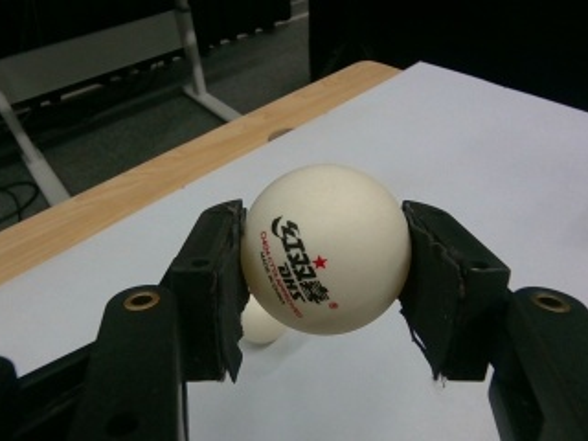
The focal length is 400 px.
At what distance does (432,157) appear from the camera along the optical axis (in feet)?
1.348

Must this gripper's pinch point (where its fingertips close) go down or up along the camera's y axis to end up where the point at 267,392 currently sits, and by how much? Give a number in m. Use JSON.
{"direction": "down", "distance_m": 0.096}

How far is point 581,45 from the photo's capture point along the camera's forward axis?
0.742 metres

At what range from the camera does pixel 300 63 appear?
211.7 cm

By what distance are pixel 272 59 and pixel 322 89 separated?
174.3 cm

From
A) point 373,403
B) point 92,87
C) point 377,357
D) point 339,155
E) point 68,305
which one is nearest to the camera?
point 373,403

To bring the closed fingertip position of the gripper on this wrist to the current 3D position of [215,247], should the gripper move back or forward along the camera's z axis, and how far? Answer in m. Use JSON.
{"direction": "back", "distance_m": 0.032}

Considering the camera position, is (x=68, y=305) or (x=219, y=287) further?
(x=68, y=305)

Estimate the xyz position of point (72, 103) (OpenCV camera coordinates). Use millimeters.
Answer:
(-1053, -555, 1865)

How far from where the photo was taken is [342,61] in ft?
4.998

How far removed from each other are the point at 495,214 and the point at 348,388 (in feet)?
0.679

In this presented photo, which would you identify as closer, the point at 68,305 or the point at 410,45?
the point at 68,305

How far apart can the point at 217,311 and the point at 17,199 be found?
163.9cm

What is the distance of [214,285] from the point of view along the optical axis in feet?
0.242

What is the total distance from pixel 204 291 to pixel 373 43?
4.872 feet

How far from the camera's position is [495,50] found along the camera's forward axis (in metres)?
0.913

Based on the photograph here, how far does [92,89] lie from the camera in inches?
77.34

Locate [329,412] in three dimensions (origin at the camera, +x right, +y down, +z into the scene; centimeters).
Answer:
(2.1, 11.2, 23.1)

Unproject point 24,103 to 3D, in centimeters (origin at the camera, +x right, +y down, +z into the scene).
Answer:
(-122.1, -52.9, 177.1)

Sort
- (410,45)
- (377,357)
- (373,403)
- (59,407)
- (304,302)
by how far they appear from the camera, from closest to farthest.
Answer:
(59,407) < (304,302) < (373,403) < (377,357) < (410,45)

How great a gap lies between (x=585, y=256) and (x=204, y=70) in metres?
2.076

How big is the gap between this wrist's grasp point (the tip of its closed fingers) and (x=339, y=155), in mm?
316

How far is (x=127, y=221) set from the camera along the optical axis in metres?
0.355

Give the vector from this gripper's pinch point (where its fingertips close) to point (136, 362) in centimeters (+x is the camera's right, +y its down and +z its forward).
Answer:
(-2.9, 1.3, -5.7)

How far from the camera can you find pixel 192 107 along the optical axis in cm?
180.2

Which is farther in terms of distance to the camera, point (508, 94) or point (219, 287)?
point (508, 94)

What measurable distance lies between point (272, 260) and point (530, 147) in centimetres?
42.1
